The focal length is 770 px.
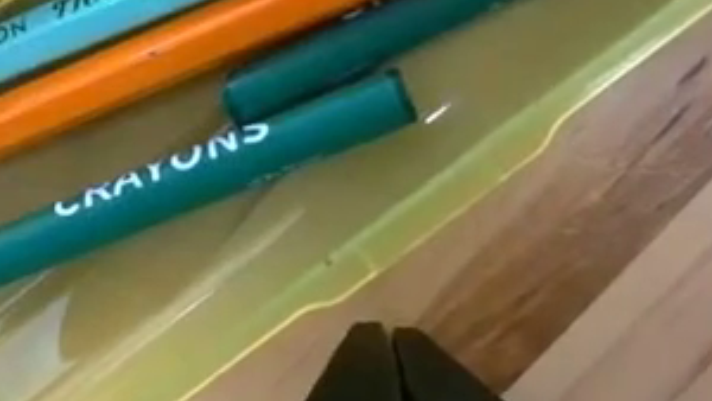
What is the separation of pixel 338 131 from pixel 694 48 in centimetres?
4.9

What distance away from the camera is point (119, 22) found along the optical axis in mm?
100

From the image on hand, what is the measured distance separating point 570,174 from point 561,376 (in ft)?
0.092

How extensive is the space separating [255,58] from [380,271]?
3.5 cm

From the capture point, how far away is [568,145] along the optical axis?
0.107m

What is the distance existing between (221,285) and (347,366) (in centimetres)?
3.0

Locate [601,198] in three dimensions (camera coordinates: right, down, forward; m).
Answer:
(0.033, 0.000, 0.106)

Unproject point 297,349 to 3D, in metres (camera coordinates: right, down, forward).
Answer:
(-0.009, 0.022, 0.111)

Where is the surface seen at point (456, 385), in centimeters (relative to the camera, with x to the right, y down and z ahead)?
(1.1, 2.1, 8.6)

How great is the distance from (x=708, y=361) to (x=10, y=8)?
10.7cm

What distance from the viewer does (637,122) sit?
10.6 cm

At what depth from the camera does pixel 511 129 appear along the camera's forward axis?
109 mm

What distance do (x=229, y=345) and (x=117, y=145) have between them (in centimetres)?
3.4

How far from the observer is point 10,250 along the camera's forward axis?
10.5 cm

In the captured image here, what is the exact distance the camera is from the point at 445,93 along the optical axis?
4.35 inches

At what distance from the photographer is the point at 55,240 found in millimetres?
105

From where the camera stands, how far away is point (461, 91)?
0.362 feet

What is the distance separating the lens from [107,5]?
98 mm
